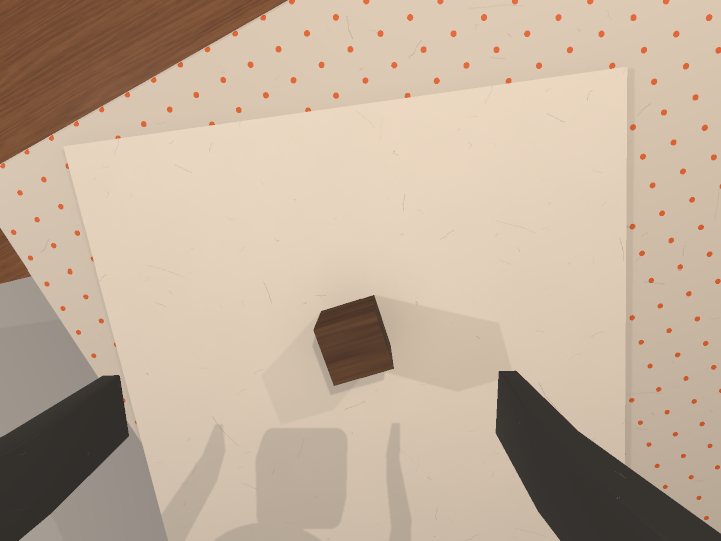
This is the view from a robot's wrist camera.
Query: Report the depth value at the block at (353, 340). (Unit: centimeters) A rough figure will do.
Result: Approximately 21 centimetres.
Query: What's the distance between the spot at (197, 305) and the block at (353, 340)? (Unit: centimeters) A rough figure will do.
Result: Approximately 11 centimetres.
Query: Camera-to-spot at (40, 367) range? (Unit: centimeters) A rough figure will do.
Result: Approximately 57 centimetres.
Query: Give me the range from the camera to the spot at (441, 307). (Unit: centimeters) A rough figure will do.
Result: Approximately 24 centimetres.
